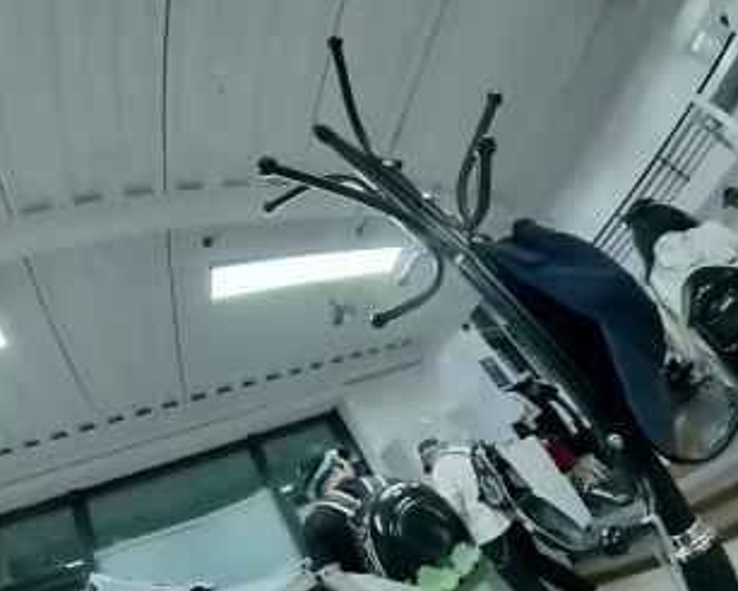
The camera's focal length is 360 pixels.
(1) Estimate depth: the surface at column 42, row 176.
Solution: about 3.9 feet
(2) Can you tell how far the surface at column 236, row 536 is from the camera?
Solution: about 7.9 feet
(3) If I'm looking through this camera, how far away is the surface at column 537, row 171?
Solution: about 10.1 feet
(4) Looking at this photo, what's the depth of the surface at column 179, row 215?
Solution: about 5.1 feet
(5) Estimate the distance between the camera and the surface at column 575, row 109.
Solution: about 9.0 feet
